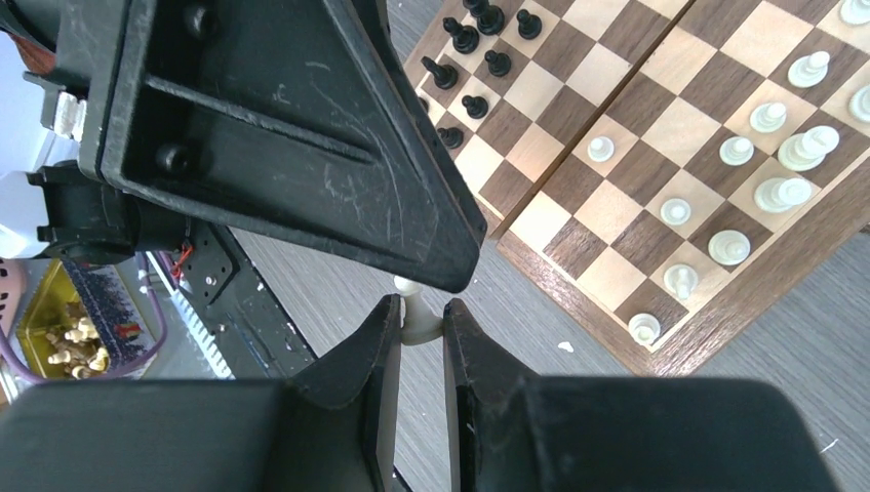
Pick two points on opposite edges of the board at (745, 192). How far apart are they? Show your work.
Physical span ≈ 14.3 cm
Edge pixels: (621, 89), (824, 258)
Span in pixels = sqrt((824 - 621)^2 + (258 - 89)^2) = 264 px
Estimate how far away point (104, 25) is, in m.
0.086
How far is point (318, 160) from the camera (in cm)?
10.1
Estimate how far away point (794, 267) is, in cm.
23.8
